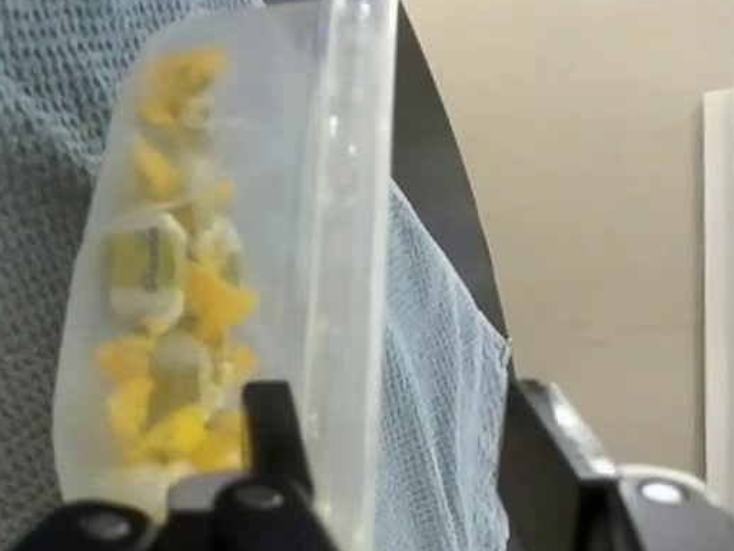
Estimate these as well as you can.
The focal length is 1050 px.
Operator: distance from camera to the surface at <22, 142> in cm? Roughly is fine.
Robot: 24
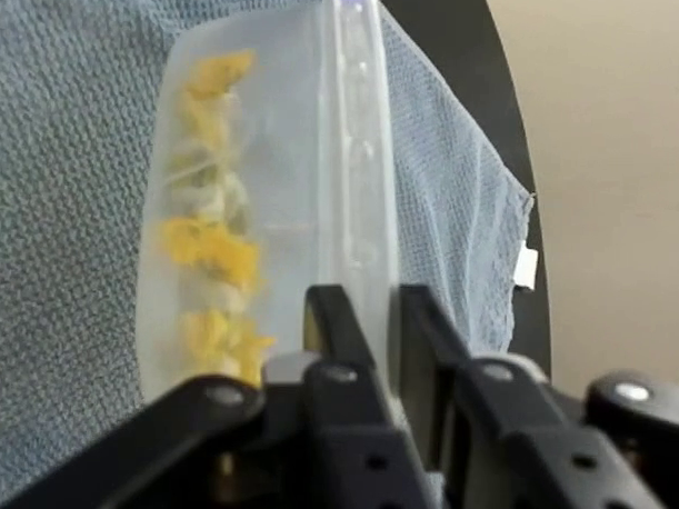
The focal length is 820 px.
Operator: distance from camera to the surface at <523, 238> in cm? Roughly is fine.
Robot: 67
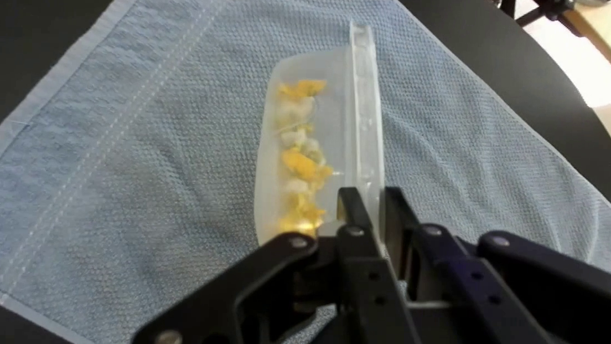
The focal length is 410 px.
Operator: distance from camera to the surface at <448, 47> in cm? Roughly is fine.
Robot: 44
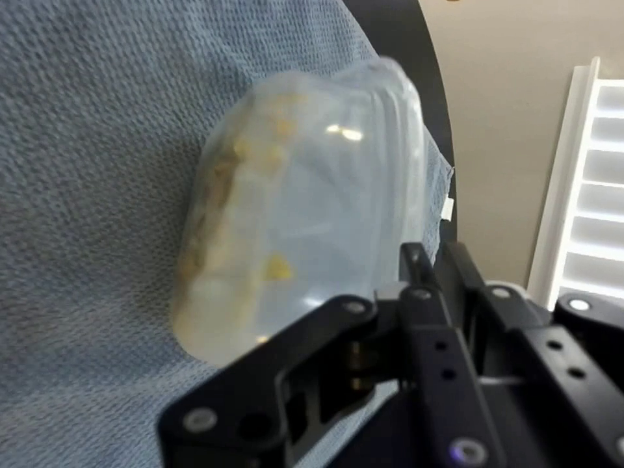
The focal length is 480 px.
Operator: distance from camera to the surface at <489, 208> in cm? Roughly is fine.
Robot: 103
